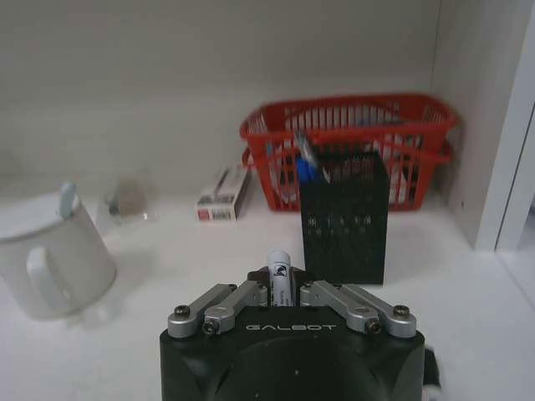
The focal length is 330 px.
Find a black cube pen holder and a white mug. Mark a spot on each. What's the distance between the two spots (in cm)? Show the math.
Black cube pen holder: at (345, 215), depth ≈ 26.4 cm
White mug: at (51, 261), depth ≈ 27.4 cm
Gap across the image ≈ 24.8 cm
Depth gap = 27.4 - 26.4 = 1.0 cm
Total distance = √(gap across the image² + depth gap²) = √(24.8² + 1.0²) = 24.8 cm
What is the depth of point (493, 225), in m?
0.304
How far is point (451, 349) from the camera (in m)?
0.233
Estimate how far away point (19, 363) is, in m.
0.266
